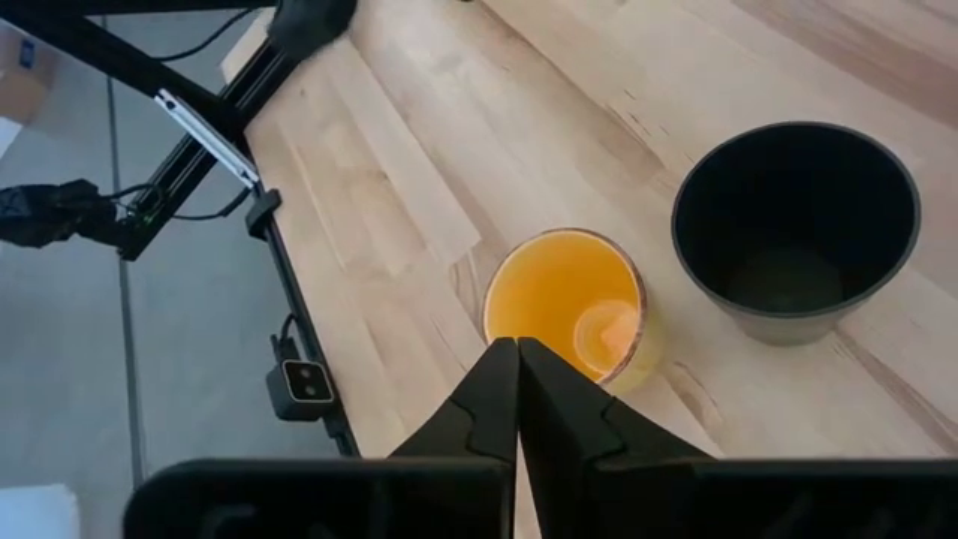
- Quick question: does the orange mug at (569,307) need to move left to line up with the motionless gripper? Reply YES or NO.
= YES
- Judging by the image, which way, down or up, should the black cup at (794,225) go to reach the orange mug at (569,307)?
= down
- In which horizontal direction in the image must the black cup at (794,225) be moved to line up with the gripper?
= left
